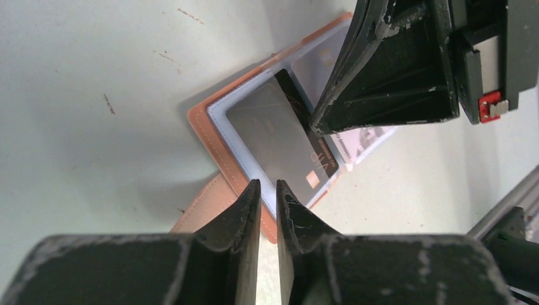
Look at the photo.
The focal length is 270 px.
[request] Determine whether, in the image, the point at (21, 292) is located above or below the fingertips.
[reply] below
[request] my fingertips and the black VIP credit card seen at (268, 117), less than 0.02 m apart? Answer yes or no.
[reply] no
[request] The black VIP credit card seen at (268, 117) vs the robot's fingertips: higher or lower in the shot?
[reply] higher
